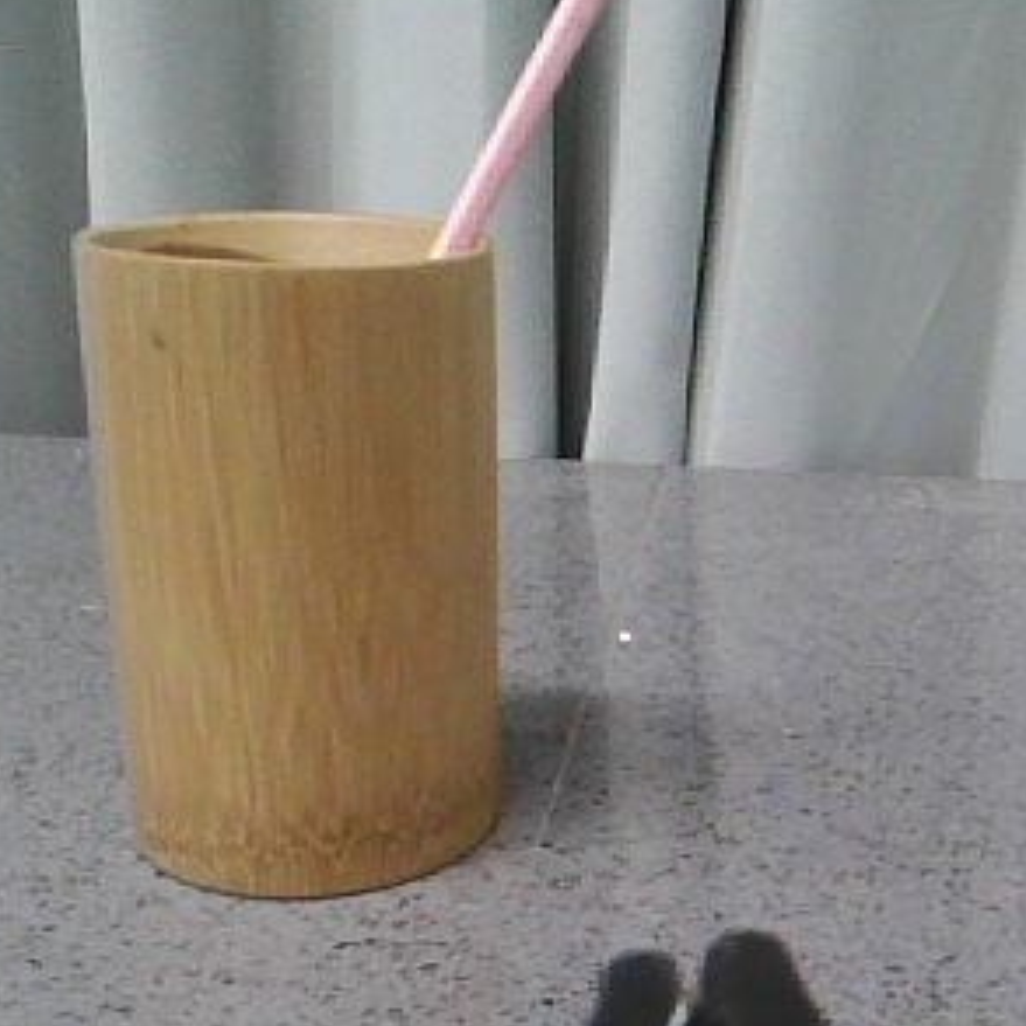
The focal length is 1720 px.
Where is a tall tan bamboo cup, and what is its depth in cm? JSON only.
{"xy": [295, 555], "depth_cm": 32.4}
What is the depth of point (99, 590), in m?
0.53
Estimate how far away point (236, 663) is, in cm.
33.2
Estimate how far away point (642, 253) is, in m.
0.67
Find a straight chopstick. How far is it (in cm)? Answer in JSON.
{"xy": [572, 33], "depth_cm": 35.0}
